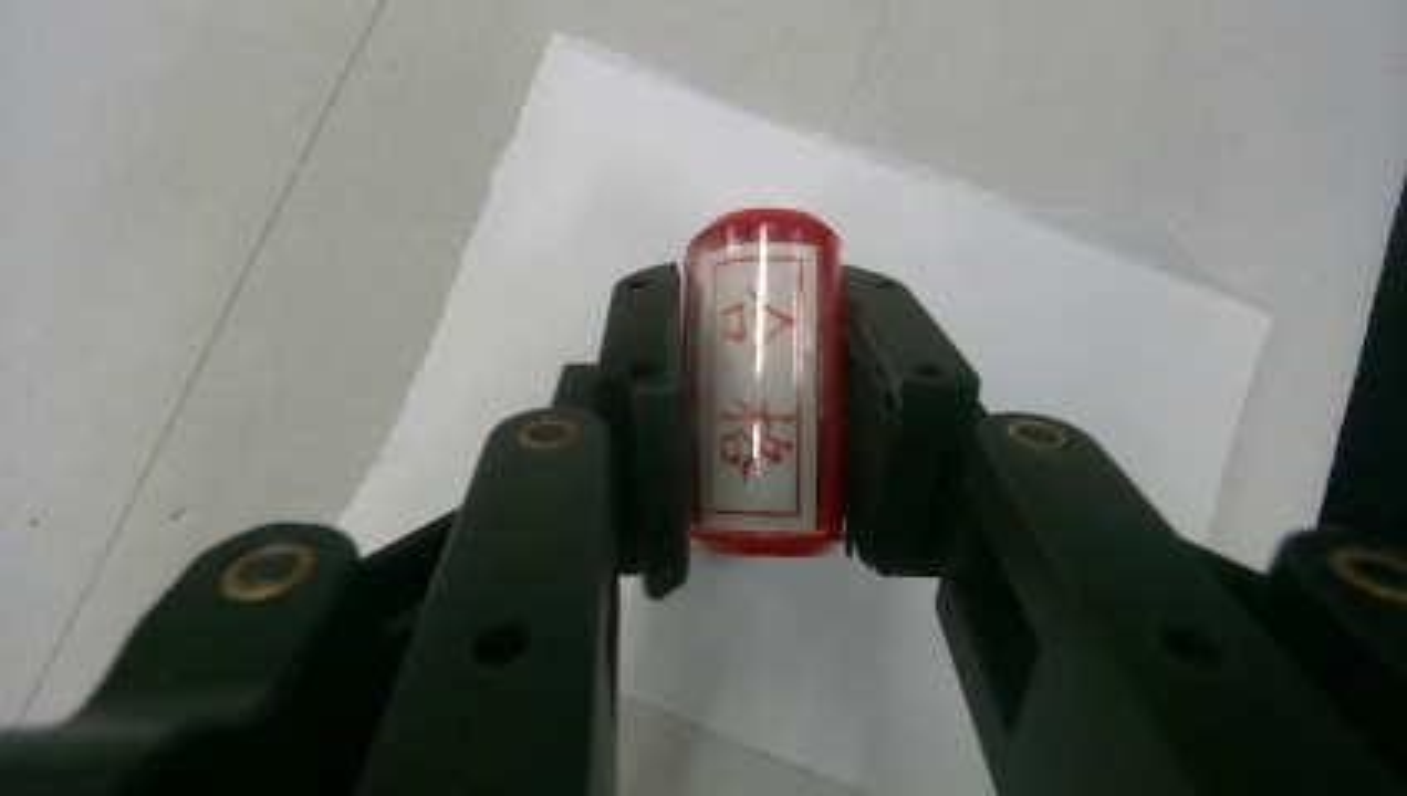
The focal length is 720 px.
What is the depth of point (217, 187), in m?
0.133
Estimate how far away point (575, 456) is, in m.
0.076
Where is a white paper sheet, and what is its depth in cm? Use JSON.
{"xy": [788, 655], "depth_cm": 12.6}
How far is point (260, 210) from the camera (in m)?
0.132
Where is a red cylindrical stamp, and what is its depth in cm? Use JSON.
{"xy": [764, 356], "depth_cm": 9.9}
